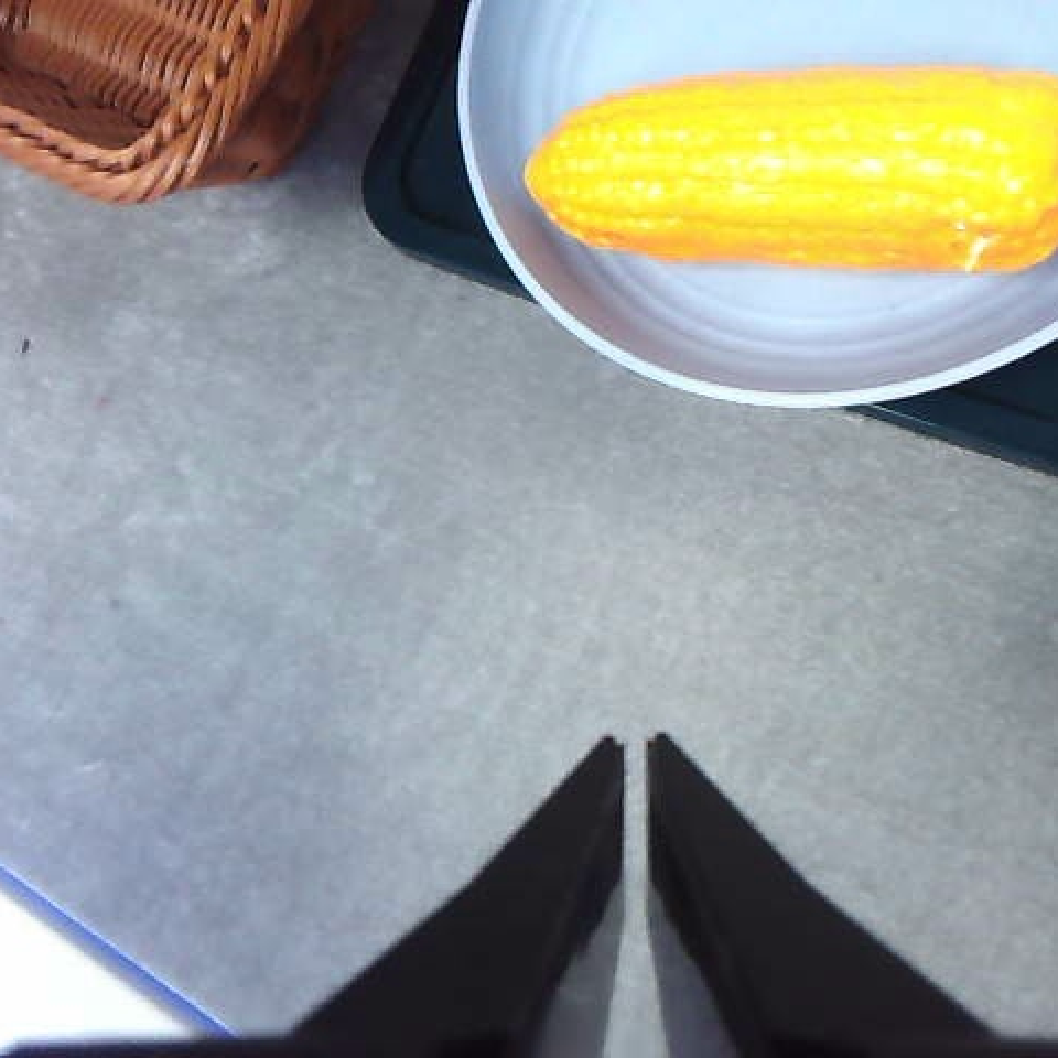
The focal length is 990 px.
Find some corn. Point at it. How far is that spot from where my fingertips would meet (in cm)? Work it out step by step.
Where the fingertips would meet: pixel (638, 764), depth ~ 12.3 cm
Corn: pixel (845, 166), depth ~ 21.7 cm
Ahead = object depth - fingertip depth = 21.7 - 12.3 = 9.4 cm
Right of the fingertips ~ 4.6 cm
Down from the fingertips ~ -10.8 cm
Total distance = sqrt(ahead**2 + right**2 + down**2) = sqrt(9.4**2 + 4.6**2 + (-10.8)**2) = 15.0 cm
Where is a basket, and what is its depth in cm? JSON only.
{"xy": [131, 100], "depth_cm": 33.7}
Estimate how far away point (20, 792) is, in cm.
31.5
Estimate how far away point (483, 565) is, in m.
0.280
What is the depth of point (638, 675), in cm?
26.1
